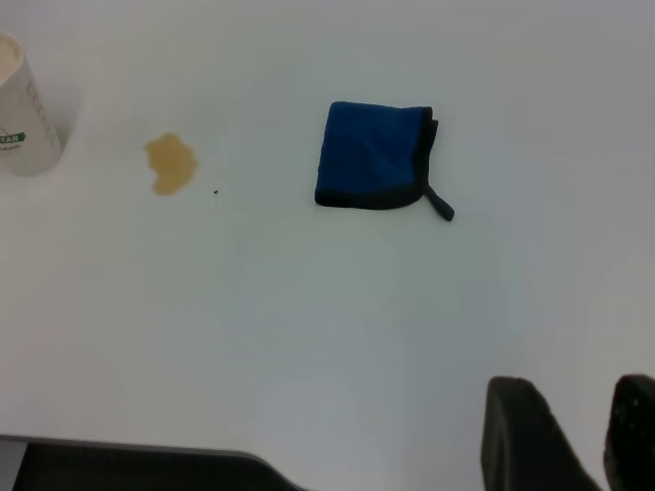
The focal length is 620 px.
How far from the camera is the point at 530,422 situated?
0.337 feet

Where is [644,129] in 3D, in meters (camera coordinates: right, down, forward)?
(0.317, -0.120, 0.617)

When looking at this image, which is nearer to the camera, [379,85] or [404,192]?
[404,192]

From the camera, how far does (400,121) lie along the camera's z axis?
616mm

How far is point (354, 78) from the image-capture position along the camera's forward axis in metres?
0.670

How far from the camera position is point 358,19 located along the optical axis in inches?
28.36

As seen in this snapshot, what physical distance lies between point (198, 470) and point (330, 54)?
455 mm

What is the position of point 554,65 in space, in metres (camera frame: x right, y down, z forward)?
(0.248, -0.198, 0.669)

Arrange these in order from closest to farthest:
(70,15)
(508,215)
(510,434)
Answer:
1. (510,434)
2. (508,215)
3. (70,15)

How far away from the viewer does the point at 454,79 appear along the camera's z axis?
66.4 cm

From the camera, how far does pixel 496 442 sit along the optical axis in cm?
9.8

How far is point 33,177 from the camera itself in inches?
24.06

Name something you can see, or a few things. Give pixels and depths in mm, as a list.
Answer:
- rag (372, 154): 595 mm

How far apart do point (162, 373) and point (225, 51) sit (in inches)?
14.92

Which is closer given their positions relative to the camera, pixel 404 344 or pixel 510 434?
pixel 510 434

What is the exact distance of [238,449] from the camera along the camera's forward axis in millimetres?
464

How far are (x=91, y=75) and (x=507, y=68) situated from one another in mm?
449

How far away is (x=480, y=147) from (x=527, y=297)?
167 mm
